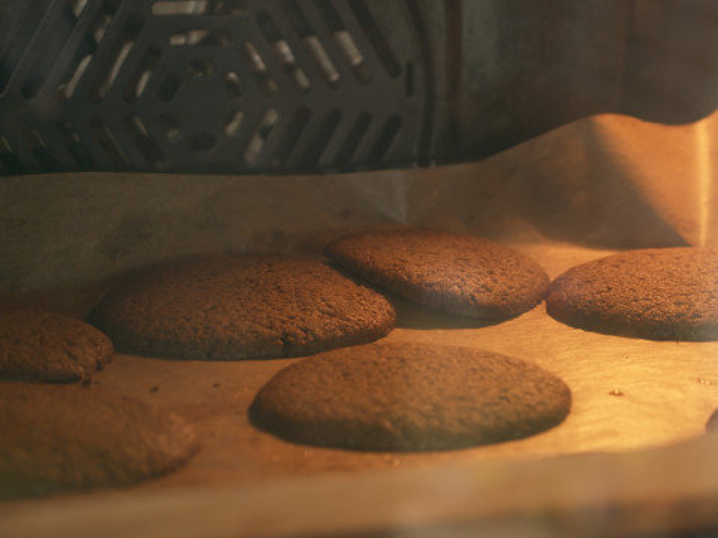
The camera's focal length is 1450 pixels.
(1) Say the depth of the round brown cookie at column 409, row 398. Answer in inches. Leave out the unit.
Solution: 15.1
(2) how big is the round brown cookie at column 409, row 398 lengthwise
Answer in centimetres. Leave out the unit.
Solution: 8.4
